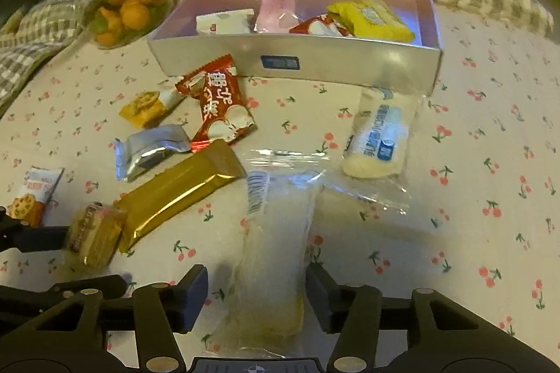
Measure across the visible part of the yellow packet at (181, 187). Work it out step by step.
True size ≈ 9.4 cm
Edges: (124, 224), (234, 154)
Size in the image = √((234 - 124)² + (224 - 154)²) = 130 px
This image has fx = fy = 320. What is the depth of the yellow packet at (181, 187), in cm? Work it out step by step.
Distance = focal length × true size / size in the image = 320 × 9.4 / 130 = 23.1 cm
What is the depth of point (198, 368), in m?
0.06
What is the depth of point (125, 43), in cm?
36.9
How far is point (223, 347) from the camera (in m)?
0.16
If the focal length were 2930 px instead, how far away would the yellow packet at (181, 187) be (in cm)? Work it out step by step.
Distance = focal length × true size / size in the image = 2930 × 9.4 / 130 = 211.9 cm
